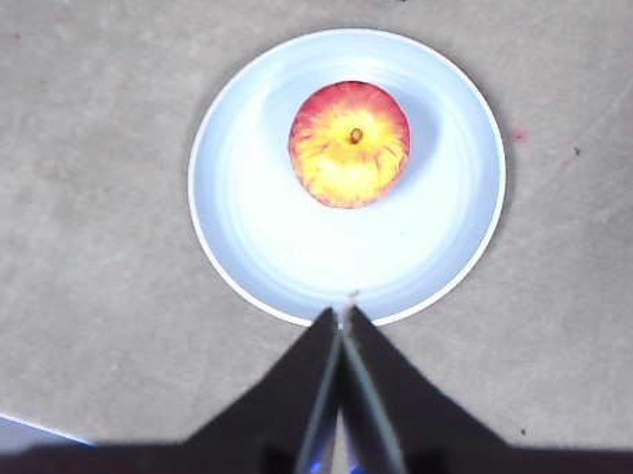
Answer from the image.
What distance separates the spot at pixel x=442, y=310 from the camera?
Answer:
~38.8 cm
Need to know if the spot at pixel x=616, y=385 is further from the camera than the spot at pixel x=53, y=310. Answer yes or no.
Answer:
no
Please identify which of the spot at pixel x=392, y=2 and the spot at pixel x=314, y=134 is nearest the camera.
Answer:
the spot at pixel x=314, y=134
how far apart the spot at pixel x=53, y=310 and the spot at pixel x=616, y=385
Answer:
~35.1 cm
Tell me how far into the scene the spot at pixel x=417, y=187 sits, measured from the camera.
Answer:
~40.7 cm
